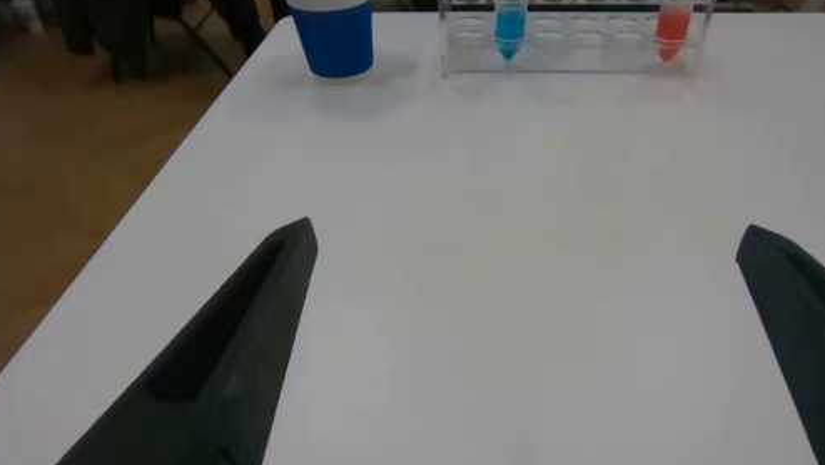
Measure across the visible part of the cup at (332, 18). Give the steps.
Physical size ≈ 6.3 cm
Edge pixels: (294, 20), (370, 18)
Size in the image = √((370 − 294)² + (20 − 18)²) = 76 px
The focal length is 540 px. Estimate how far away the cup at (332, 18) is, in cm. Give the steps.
Distance from the camera = focal length × physical size / size in the image = 540 × 6.3 / 76 = 44.8 cm
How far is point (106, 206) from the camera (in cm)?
152.9
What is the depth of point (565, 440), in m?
0.239
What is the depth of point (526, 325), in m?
0.286
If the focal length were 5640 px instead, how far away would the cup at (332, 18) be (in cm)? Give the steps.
Distance from the camera = focal length × physical size / size in the image = 5640 × 6.3 / 76 = 467.5 cm
